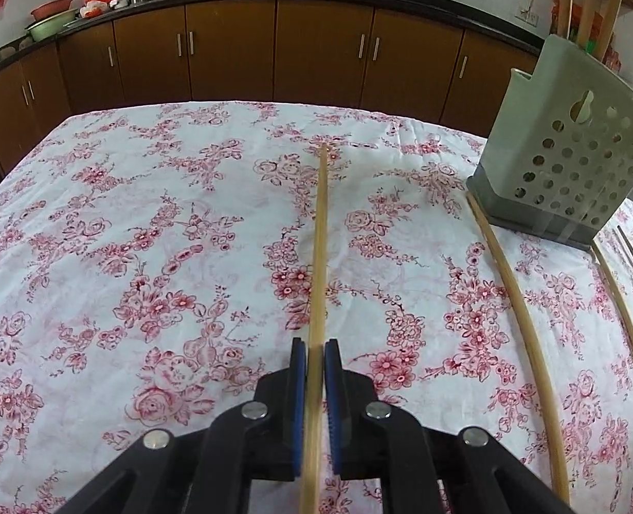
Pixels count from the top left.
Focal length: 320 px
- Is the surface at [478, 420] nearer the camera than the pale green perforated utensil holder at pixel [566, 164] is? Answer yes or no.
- yes
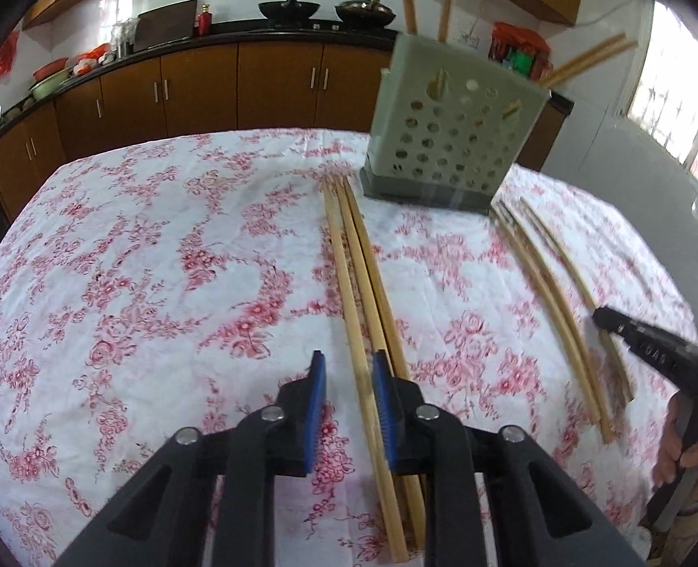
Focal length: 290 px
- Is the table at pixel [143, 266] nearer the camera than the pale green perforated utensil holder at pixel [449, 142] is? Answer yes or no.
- yes
